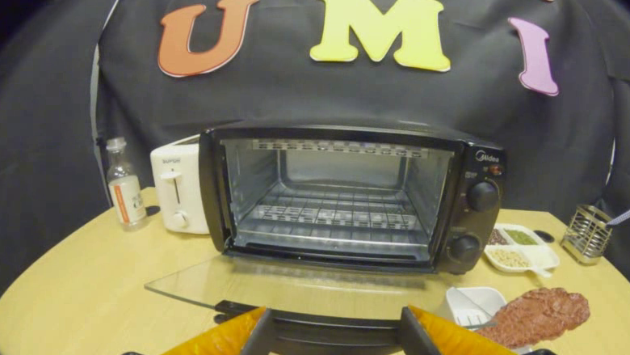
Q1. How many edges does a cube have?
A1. Twelve edges

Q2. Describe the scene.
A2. A black toaster oven with its glass door open sits on a light wooden table, with a white toaster and a small clear bottle to its left. To its right are a white divided dish of seasonings, a metal holder, and a white container beside something that looks like ground meat. Colorful letters hang on a black backdrop behind.

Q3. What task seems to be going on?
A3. Opening or closing the oven door

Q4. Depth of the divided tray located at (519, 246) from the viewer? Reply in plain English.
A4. Around 0.339 metres.

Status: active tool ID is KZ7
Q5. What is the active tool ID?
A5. The active tool ID is KZ7.

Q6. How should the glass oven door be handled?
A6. Gently, by its handle

